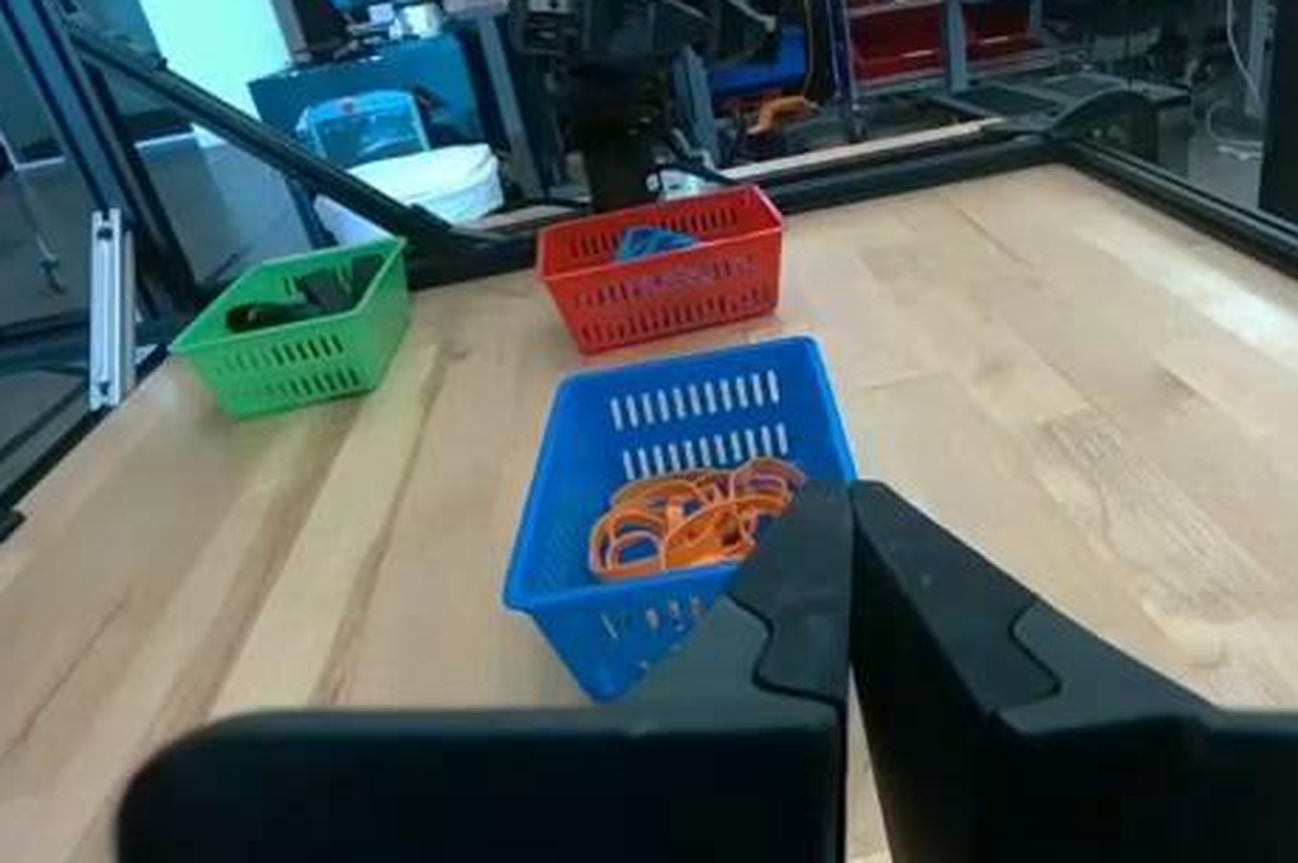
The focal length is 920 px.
1. Quick check: width of the red basket located at (667,294)? Give it in m. A rough figure will do. Return JSON.
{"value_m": 0.14}
2. depth from camera for the blue basket located at (712,410)
Give it in m. A rough figure will do. Return JSON.
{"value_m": 0.41}
